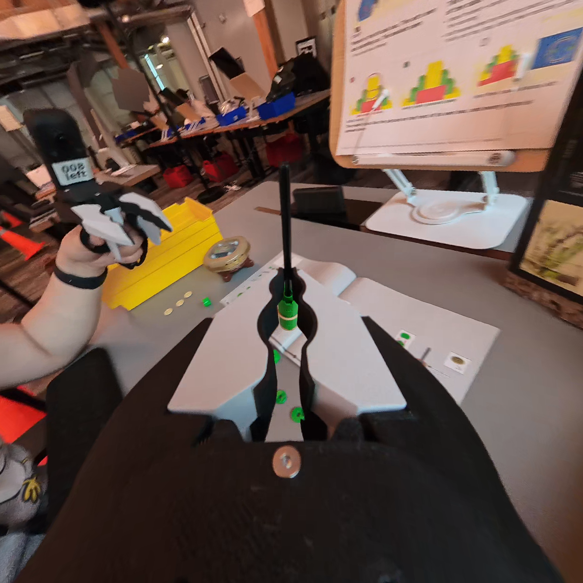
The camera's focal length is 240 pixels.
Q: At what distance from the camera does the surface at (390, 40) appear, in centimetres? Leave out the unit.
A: 32.4
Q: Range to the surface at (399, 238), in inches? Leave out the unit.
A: 18.0
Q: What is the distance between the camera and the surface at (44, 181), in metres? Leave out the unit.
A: 3.151
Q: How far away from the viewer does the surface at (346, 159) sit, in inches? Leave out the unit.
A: 17.0
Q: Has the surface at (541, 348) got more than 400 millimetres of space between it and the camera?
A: nope
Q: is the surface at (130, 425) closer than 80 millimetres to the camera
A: yep
